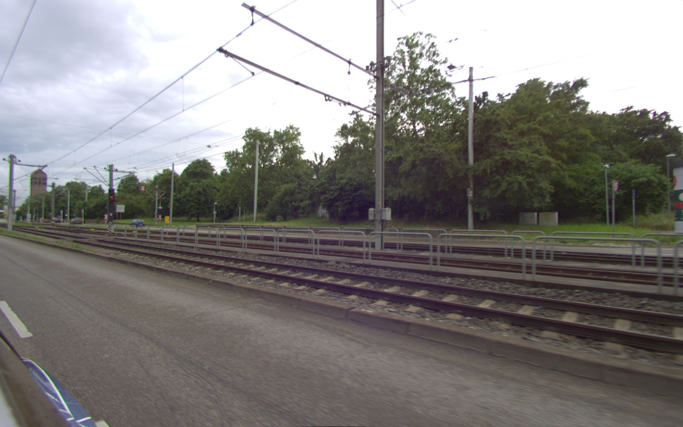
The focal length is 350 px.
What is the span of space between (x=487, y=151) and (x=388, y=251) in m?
15.1

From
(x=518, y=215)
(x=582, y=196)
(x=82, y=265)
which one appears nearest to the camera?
(x=82, y=265)

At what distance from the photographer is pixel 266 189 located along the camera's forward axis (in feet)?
178

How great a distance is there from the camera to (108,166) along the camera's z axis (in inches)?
1670

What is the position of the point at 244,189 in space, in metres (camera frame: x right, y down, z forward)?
(-13.87, -3.31, 53.85)

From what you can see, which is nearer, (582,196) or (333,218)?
(582,196)

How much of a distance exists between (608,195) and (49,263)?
29136 mm

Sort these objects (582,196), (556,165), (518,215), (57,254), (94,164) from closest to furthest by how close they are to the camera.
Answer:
(57,254) → (556,165) → (582,196) → (518,215) → (94,164)

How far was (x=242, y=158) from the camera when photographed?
5478 centimetres

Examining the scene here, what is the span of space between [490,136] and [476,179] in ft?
10.8

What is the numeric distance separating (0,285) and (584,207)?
3714 cm

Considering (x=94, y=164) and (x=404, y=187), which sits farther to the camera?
(x=94, y=164)

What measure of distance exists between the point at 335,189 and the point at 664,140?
36.9 meters

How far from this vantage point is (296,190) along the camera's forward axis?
46.7m

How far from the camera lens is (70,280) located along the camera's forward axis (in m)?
7.61

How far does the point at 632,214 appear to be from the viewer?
27.2 metres

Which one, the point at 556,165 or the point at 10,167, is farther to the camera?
the point at 10,167

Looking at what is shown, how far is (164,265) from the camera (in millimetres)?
9227

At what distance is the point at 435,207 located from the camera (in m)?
27.0

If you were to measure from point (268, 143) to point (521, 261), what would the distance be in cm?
5561

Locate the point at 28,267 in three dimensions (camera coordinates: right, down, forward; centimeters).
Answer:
(-823, 144, 951)

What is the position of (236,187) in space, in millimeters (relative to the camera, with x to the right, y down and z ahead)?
(-15671, -3766, 55592)

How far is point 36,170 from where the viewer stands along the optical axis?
41940mm
